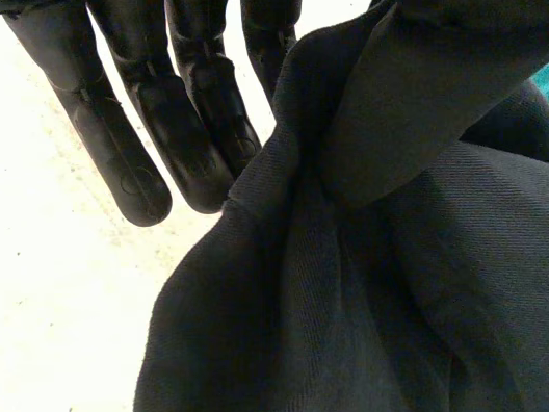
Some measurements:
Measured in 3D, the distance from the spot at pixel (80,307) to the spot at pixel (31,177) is 7.8 in.
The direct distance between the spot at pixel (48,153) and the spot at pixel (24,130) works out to 1.7 in.
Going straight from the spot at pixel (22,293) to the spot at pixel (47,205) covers 5.0 in.
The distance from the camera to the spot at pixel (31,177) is 22.1 in.
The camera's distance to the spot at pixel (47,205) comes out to 22.3 in.
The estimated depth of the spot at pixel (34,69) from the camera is 23.0 in.
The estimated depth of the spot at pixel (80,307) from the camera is 22.4 in.
